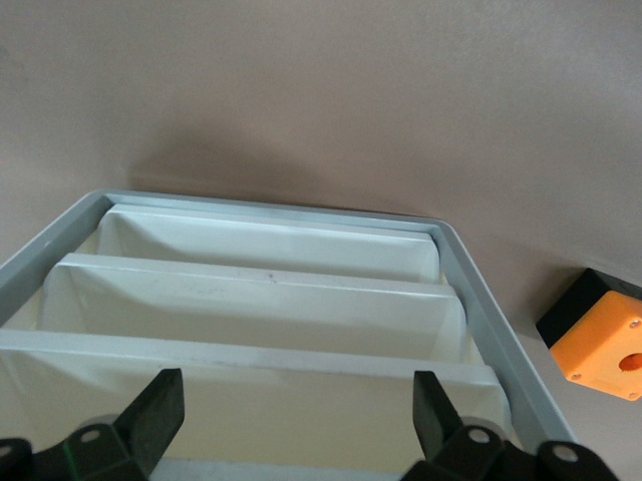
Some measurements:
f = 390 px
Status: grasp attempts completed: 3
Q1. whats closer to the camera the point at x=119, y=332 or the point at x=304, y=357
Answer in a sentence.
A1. That's the point at x=304, y=357.

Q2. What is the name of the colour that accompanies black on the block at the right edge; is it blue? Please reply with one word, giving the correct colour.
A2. Orange

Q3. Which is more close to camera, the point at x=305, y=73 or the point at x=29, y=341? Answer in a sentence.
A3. I'd say the point at x=29, y=341.

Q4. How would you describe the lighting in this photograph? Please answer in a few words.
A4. Rather dim, with soft shadows

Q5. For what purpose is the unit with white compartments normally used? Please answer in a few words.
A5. Storing small items

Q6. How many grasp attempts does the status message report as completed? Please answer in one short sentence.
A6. The status message reports 3 completed grasp attempts.

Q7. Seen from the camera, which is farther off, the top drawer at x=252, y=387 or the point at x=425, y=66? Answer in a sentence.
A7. That would be the point at x=425, y=66.

